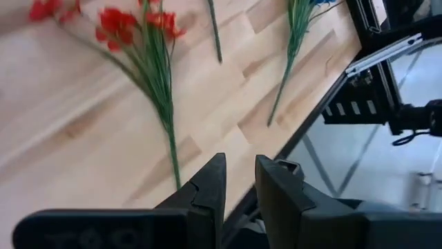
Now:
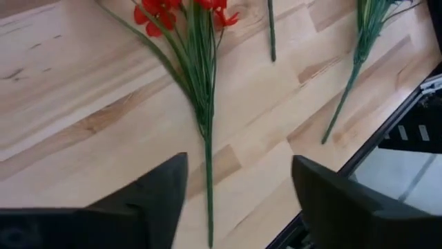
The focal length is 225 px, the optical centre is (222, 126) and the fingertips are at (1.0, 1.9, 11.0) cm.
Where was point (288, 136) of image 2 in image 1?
[238, 123]
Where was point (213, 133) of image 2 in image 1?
[175, 127]
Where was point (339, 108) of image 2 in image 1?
[278, 95]
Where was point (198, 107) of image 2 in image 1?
[160, 107]
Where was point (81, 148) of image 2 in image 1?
[65, 151]
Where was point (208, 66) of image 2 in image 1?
[165, 72]
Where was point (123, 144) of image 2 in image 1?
[100, 144]
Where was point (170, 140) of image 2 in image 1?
[139, 136]
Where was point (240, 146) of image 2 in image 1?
[199, 136]
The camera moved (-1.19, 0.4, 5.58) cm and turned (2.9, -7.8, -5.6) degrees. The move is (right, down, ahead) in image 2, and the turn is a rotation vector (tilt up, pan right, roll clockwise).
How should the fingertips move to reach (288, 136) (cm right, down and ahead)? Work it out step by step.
Match in image 1: (238, 123)
Lens distortion: small
With the camera's turn undone = (238, 123) rotated by (-2.9, 7.8, 5.6) degrees = (269, 138)
Disparity in x = 269 − 288 = -19 px
Pixels from centre = 269 − 222 = 47 px
Depth = (focal length × move right − pixels from centre × move ahead) ÷ disparity = (225 × (-1.19) − 47 × 5.58) ÷ (-19) = (-267.75 − 262.26) ÷ (-19) = -530.01 ÷ (-19) = 27.9 cm
Right of the camera = (x − centre x) × depth ÷ focal length = (288 − 222) × 27.9 ÷ 225 = 8.2 cm
Down from the camera = (y − centre y) × depth ÷ focal length = (136 − 126) × 27.9 ÷ 225 = 1.2 cm
From the fingertips = (right, down, depth) − fingertips = (8.2, 1.2, 27.9) − (1.0, 1.9, 11.0) = (7.2, -0.7, 16.9) cm
Between the fingers? no
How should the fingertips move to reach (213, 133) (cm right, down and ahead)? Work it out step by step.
Match in image 1: (175, 127)
Lens distortion: small
With the camera's turn undone = (175, 127) rotated by (-2.9, 7.8, 5.6) degrees = (206, 135)
Disparity in x = 206 − 213 = -7 px, too small to triangulate
Depth ≈ 23.8 cm
Right of the camera = (x − centre x) × depth ÷ focal length = (213 − 222) × 23.8 ÷ 225 = -1.0 cm
Down from the camera = (y − centre y) × depth ÷ focal length = (133 − 126) × 23.8 ÷ 225 = 0.7 cm
From the fingertips = (right, down, depth) − fingertips = (-1.0, 0.7, 23.8) − (1.0, 1.9, 11.0) = (-2.0, -1.2, 12.8) cm
Between the fingers? no
